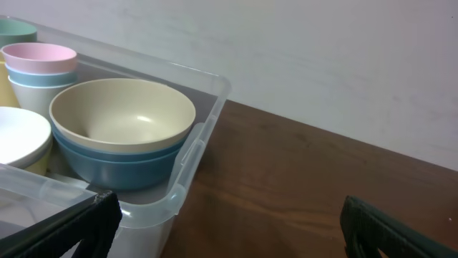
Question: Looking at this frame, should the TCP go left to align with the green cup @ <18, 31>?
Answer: Yes

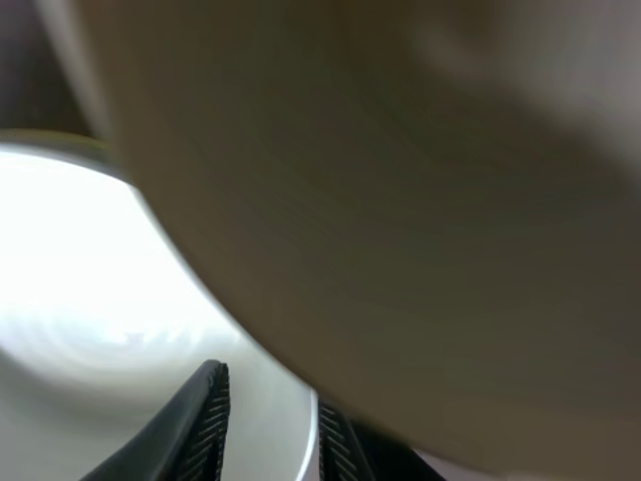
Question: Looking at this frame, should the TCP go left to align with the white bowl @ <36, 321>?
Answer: Yes

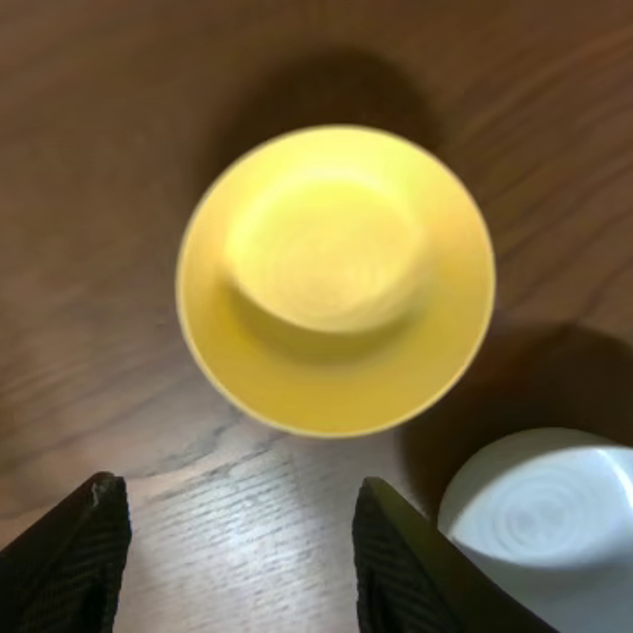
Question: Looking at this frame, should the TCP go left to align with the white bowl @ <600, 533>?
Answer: No

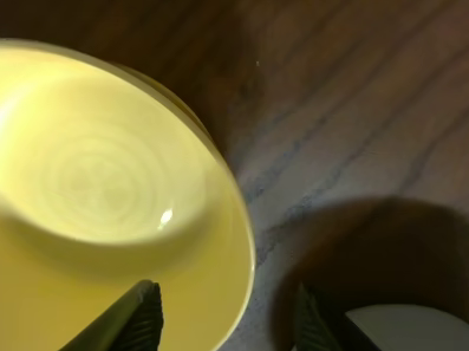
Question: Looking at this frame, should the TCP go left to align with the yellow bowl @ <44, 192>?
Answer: Yes

